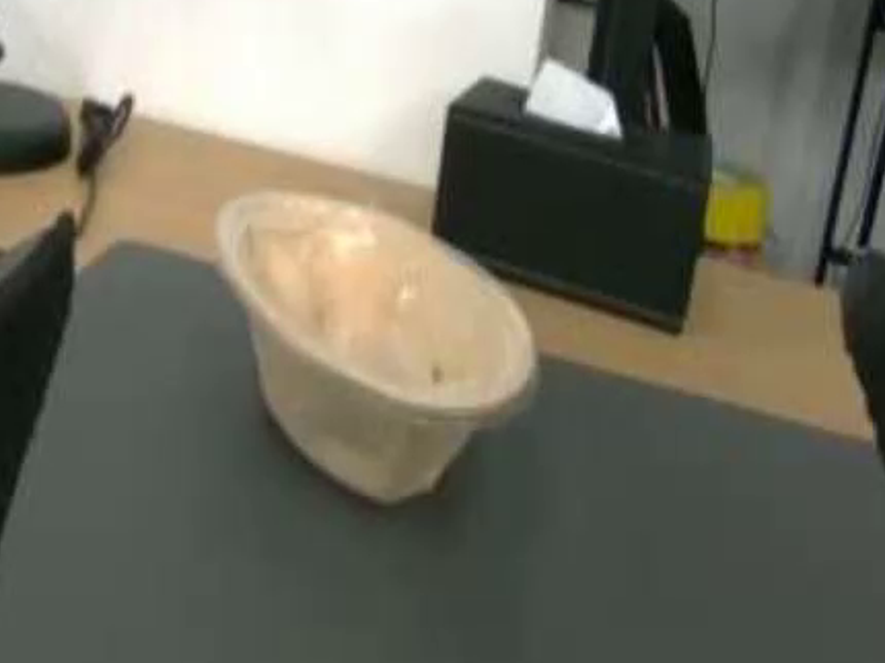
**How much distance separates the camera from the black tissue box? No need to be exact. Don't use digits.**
Seventy-four centimetres.

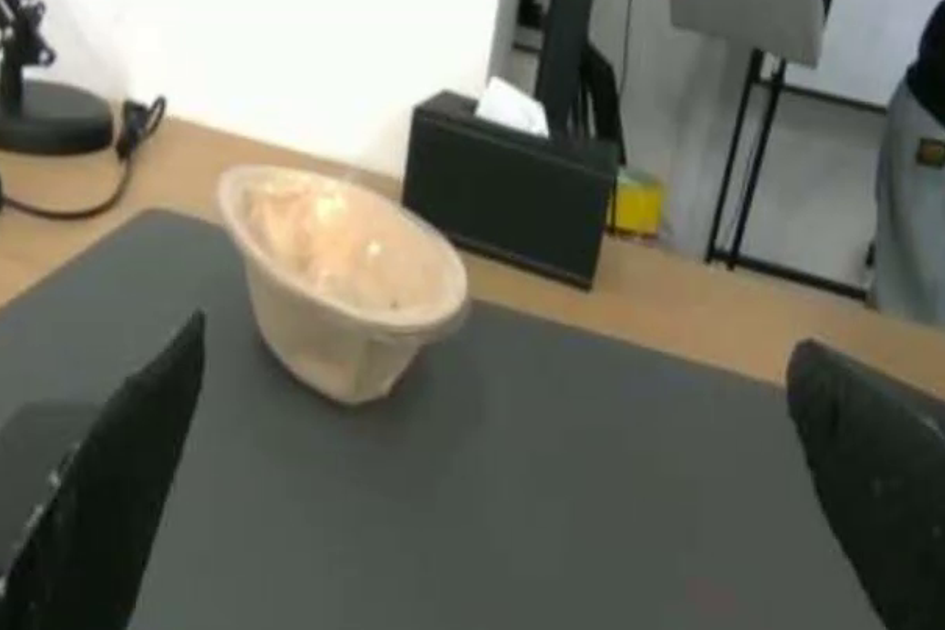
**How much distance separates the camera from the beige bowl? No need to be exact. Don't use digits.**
Fifty-four centimetres.

